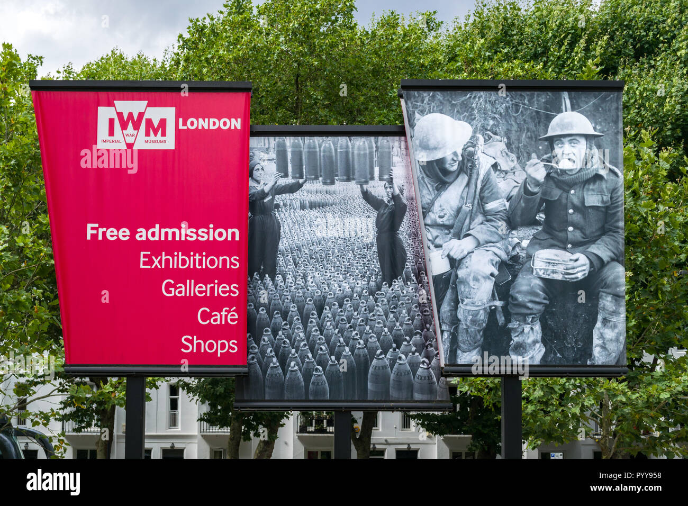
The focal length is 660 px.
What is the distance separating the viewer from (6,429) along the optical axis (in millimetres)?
18047

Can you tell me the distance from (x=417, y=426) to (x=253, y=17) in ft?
71.5

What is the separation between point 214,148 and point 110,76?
1999 centimetres

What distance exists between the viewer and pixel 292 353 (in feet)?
30.9

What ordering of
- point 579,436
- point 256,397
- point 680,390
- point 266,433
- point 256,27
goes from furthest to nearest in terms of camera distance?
point 266,433 → point 256,27 → point 579,436 → point 680,390 → point 256,397

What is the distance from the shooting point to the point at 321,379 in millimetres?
9352

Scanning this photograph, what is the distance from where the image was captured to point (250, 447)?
34031 millimetres

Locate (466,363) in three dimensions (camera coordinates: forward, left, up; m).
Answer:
(9.23, -1.71, -1.54)

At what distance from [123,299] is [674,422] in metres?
13.0

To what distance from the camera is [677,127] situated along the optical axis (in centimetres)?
2433

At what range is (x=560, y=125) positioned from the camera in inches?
380

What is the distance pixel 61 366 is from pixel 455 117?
11.7m

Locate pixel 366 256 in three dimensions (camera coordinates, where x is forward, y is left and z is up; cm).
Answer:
(974, -33, -6)

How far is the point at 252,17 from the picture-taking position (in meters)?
23.8

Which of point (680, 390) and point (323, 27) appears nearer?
point (680, 390)

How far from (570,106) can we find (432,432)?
18.4 metres

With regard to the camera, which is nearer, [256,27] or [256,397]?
[256,397]

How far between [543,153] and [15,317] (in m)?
11.5

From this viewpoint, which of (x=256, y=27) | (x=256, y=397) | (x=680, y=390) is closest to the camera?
(x=256, y=397)

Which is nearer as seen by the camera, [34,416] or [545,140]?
[545,140]

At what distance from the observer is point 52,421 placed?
33219 millimetres

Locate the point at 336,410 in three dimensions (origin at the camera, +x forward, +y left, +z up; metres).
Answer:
(9.28, 0.11, -2.21)

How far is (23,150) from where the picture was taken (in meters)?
15.2
